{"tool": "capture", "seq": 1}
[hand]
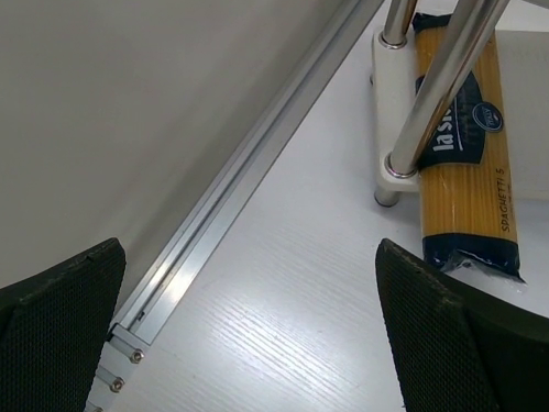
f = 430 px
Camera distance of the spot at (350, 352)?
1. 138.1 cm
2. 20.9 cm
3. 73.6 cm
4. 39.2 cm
4
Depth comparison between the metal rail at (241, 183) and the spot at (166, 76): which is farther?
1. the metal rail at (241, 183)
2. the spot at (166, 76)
1
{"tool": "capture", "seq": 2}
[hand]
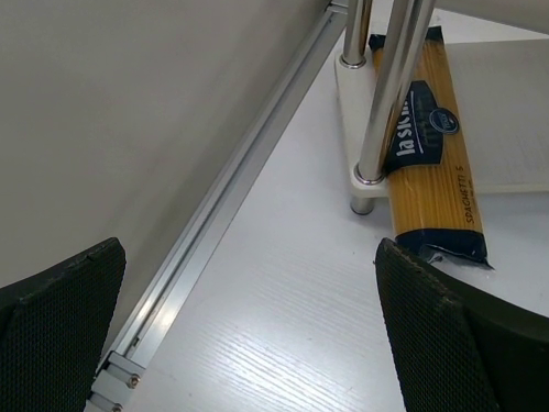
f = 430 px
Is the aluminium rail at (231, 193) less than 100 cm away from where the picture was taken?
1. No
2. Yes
2
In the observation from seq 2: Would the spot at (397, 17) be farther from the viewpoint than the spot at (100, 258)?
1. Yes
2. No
1
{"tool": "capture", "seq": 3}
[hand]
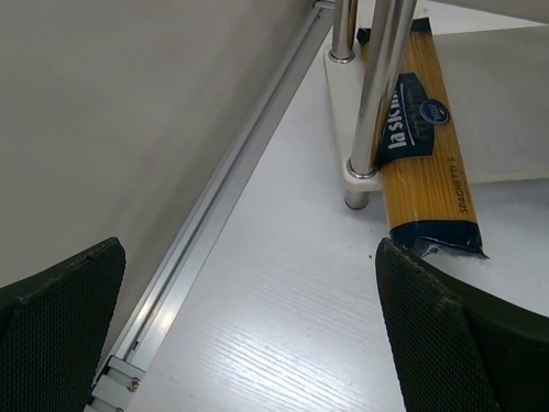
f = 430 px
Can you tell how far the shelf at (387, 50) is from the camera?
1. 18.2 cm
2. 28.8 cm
2
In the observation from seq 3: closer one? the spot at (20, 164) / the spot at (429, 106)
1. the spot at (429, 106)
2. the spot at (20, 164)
2
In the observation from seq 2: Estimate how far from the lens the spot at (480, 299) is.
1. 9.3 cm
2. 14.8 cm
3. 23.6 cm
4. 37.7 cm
1
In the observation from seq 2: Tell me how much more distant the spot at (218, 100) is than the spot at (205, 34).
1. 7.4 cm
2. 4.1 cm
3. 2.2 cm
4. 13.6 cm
1
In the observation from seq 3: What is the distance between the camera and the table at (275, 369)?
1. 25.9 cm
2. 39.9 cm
2
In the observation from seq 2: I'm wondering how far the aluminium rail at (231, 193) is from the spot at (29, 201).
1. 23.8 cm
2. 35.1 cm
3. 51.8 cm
1
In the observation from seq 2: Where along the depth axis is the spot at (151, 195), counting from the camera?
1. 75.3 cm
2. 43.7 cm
2
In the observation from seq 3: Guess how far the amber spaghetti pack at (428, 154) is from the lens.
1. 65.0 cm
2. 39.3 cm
2
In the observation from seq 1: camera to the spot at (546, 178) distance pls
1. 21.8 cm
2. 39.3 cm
2
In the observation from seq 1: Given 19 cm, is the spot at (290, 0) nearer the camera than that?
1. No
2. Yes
1
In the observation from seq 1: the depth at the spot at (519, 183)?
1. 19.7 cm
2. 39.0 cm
2
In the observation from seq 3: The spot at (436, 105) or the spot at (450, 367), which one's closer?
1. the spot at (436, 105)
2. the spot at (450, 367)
2
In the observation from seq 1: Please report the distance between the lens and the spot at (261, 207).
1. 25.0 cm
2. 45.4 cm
2
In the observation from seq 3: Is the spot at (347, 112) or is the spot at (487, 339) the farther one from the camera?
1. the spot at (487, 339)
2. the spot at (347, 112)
2
